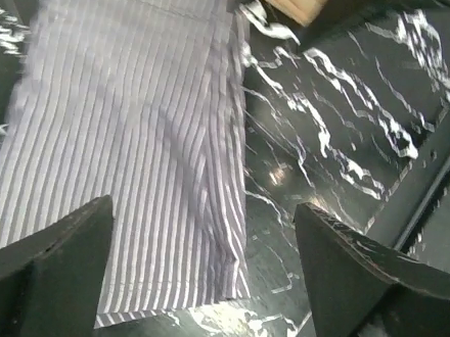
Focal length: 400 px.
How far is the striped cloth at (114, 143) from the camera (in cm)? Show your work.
Physical size ≈ 16.6 cm
Edge pixels: (9, 108), (243, 186)
Size in pixels = sqrt((243 - 9)^2 + (186 - 108)^2) = 247 px
Distance from the camera = focal length * physical size / size in pixels = 400 * 16.6 / 247 = 26.9 cm
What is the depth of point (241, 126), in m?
0.318
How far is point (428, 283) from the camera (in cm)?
7.6
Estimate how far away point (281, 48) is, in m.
0.356
